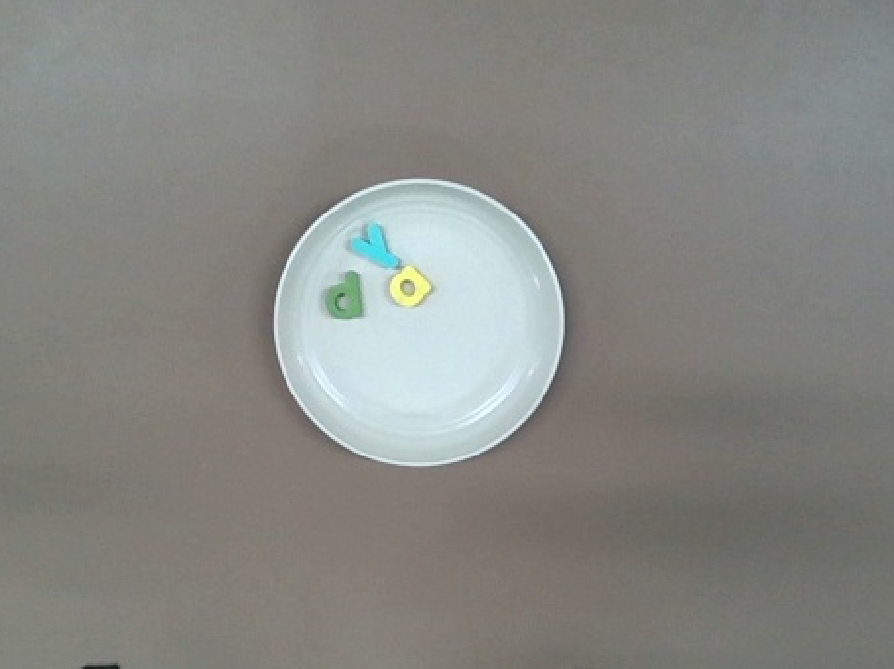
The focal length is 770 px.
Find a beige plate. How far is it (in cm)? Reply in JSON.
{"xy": [440, 378], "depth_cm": 55.2}
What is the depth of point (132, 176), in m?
0.520
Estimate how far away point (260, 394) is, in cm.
56.1
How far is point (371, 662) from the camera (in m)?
0.621
